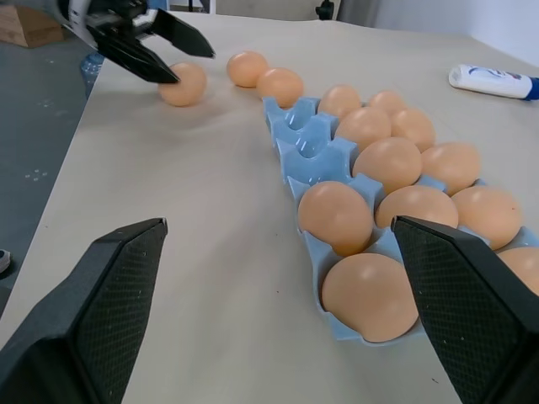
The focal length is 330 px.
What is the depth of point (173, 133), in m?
0.30
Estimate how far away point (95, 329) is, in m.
0.06
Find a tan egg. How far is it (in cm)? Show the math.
Location: (365, 289)
Endpoints: (335, 266), (412, 324)
Size in pixels = √((412 − 335)² + (324 − 266)²) = 96 px
Physical size ≈ 4.2 cm
Depth = focal length × physical size ÷ size in pixels = 330 × 4.2 ÷ 96 = 14.4 cm
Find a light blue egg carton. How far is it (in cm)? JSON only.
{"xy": [313, 156], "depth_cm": 27.6}
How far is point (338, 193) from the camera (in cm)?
18.9
